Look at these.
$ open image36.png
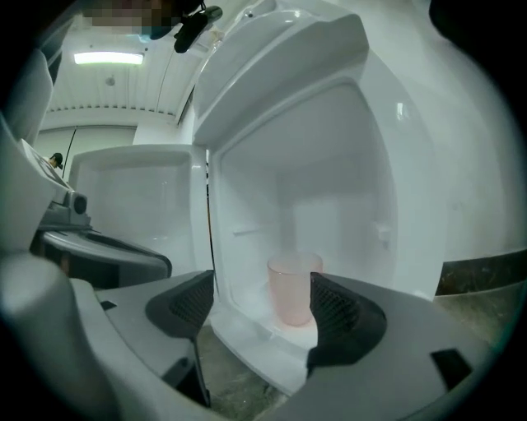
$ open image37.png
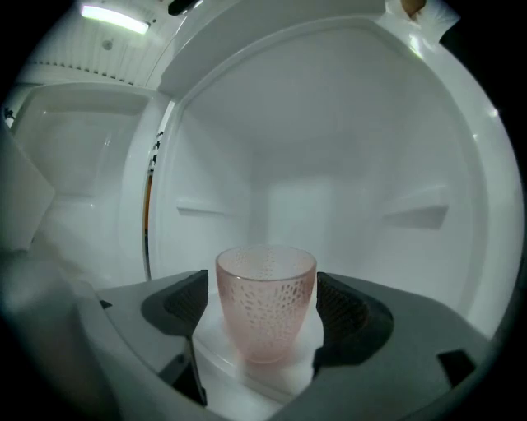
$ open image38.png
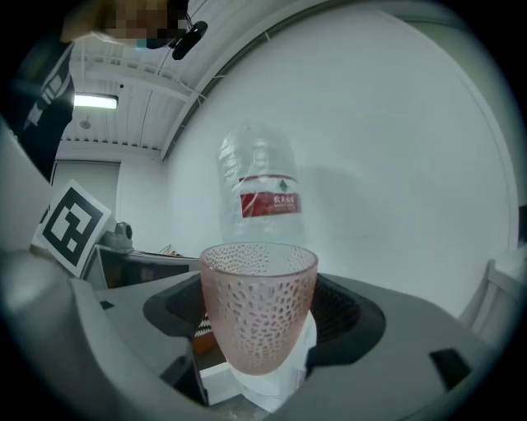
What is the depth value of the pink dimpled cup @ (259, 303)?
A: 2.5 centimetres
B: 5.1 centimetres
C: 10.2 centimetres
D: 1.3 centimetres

B

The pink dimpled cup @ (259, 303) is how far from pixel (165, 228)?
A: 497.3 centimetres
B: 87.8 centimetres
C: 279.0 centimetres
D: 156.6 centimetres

C

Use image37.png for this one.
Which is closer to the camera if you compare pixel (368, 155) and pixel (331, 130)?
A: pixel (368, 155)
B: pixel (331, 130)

A

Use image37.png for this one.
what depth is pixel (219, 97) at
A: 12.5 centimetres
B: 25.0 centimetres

A

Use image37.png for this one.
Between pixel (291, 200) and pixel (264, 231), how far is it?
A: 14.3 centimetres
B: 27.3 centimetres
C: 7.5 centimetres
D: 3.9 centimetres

C

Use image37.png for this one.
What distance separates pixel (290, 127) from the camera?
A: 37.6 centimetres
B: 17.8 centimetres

B

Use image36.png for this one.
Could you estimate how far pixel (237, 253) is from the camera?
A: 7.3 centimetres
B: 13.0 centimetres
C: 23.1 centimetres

C

